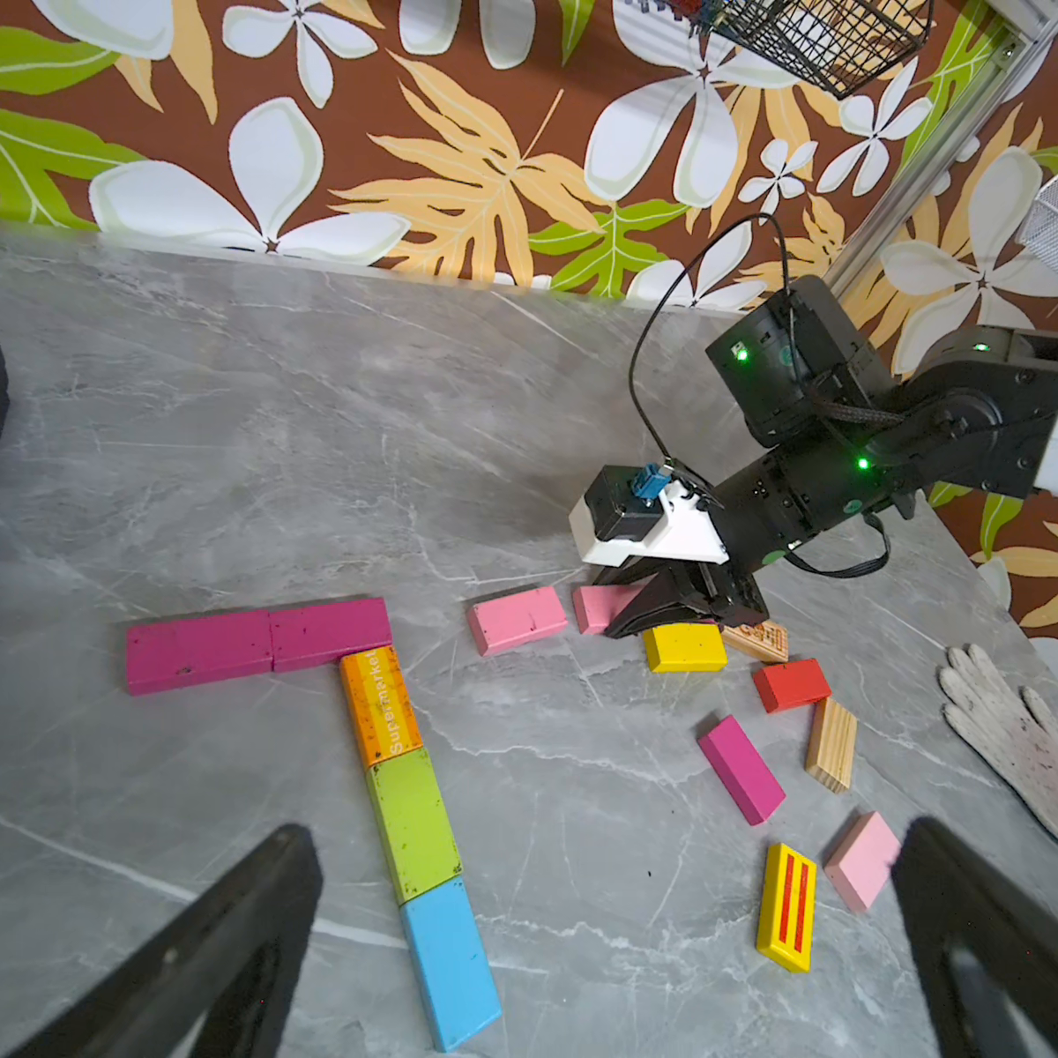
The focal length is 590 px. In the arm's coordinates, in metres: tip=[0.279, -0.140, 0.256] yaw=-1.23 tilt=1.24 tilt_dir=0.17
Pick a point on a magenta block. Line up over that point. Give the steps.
Magenta block: at (742, 769)
Spot straight below the gripper: (362, 1003)
Gap right in the picture ≈ 0.210 m
Gap up in the picture ≈ 0.122 m
Picture right, in the arm's axes = (cos(yaw), sin(yaw)) = (cos(-1.23), sin(-1.23)) = (0.334, -0.942)
Picture up, in the arm's axes = (-sin(yaw), cos(yaw)) = (0.942, 0.334)
Move = gap right · picture right + gap up · picture up = 0.210 · (0.334, -0.942) + 0.122 · (0.942, 0.334) = (0.185, -0.157) m
New position = tip + move = (0.279, -0.140) + (0.185, -0.157) = (0.464, -0.297) m
Distance to move = √(0.185² + (-0.157)²) = 0.243 m
Lined up already (within 0.02 m)? 0.243 ≥ 0.02, so no
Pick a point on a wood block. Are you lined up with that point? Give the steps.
Wood block: at (830, 742)
Spot straight below the gripper: (362, 1003)
Gap right in the picture ≈ 0.295 m
Gap up in the picture ≈ 0.154 m
Picture right, in the arm's axes = (cos(yaw), sin(yaw)) = (cos(-1.23), sin(-1.23)) = (0.334, -0.942)
Picture up, in the arm's axes = (-sin(yaw), cos(yaw)) = (0.942, 0.334)
Move = gap right · picture right + gap up · picture up = 0.295 · (0.334, -0.942) + 0.154 · (0.942, 0.334) = (0.244, -0.226) m
New position = tip + move = (0.279, -0.140) + (0.244, -0.226) = (0.523, -0.366) m
Distance to move = √(0.244² + (-0.226)²) = 0.333 m
Lined up (within 0.02 m)? 0.333 ≥ 0.02, so no
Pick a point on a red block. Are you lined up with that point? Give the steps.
Red block: at (791, 685)
Spot straight below the gripper: (362, 1003)
Gap right in the picture ≈ 0.265 m
Gap up in the picture ≈ 0.189 m
Picture right, in the arm's axes = (cos(yaw), sin(yaw)) = (cos(-1.23), sin(-1.23)) = (0.334, -0.942)
Picture up, in the arm's axes = (-sin(yaw), cos(yaw)) = (0.942, 0.334)
Move = gap right · picture right + gap up · picture up = 0.265 · (0.334, -0.942) + 0.189 · (0.942, 0.334) = (0.267, -0.187) m
New position = tip + move = (0.279, -0.140) + (0.267, -0.187) = (0.546, -0.327) m
Distance to move = √(0.267² + (-0.187)²) = 0.326 m
Lined up (within 0.02 m)? 0.326 ≥ 0.02, so no
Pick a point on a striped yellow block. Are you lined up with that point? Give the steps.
Striped yellow block: at (786, 905)
Spot straight below the gripper: (362, 1003)
Gap right in the picture ≈ 0.231 m
Gap up in the picture ≈ 0.050 m
Picture right, in the arm's axes = (cos(yaw), sin(yaw)) = (cos(-1.23), sin(-1.23)) = (0.334, -0.942)
Picture up, in the arm's axes = (-sin(yaw), cos(yaw)) = (0.942, 0.334)
Move = gap right · picture right + gap up · picture up = 0.231 · (0.334, -0.942) + 0.050 · (0.942, 0.334) = (0.124, -0.201) m
New position = tip + move = (0.279, -0.140) + (0.124, -0.201) = (0.403, -0.341) m
Distance to move = √(0.124² + (-0.201)²) = 0.236 m
Lined up (within 0.02 m)? 0.236 ≥ 0.02, so no
